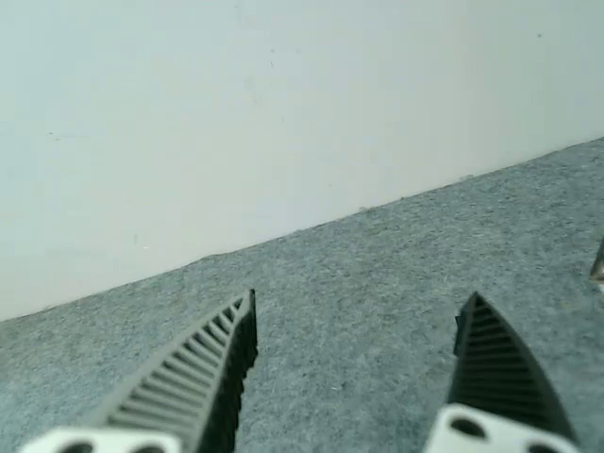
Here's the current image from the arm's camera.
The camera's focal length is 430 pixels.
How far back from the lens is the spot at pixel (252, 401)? Approximately 298 millimeters.
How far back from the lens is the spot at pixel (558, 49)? Approximately 420 millimeters.
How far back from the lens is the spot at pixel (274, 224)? Approximately 478 millimeters.
